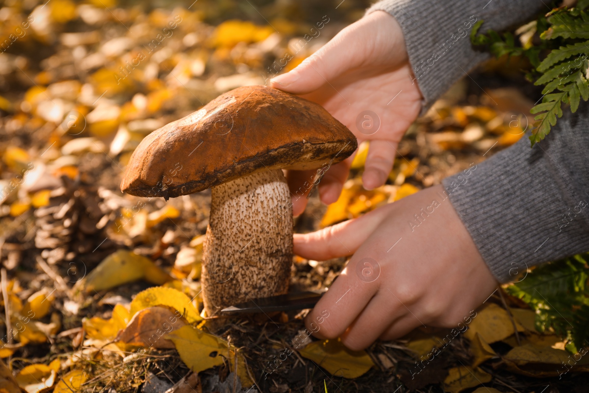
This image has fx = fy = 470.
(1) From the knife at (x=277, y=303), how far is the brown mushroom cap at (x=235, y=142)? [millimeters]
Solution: 129 mm
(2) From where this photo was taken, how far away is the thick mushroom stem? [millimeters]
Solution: 347 mm
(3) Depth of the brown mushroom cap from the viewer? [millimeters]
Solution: 285 mm
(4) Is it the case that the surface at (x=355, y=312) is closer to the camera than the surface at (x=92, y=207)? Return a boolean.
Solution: true
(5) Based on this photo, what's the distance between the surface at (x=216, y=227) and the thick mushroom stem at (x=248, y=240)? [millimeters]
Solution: 27 mm
